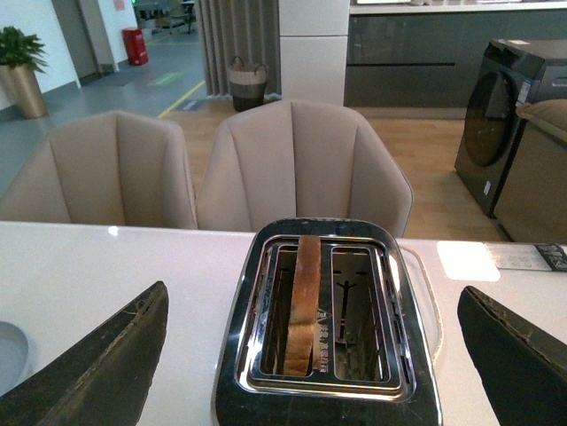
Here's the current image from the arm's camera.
How much lateral travel brings the tool tip in line with the toaster located at x=325, y=390?
Answer: Right: 1.9 centimetres
Does pointing the jaws straight at the bread located at x=308, y=303 require an upward or a downward shift in the gripper camera image?
a) down b) up
Answer: a
Up or down, in the image from the gripper's camera, to point the fingers at the toaster located at x=325, y=390?
a) up b) down
Answer: b
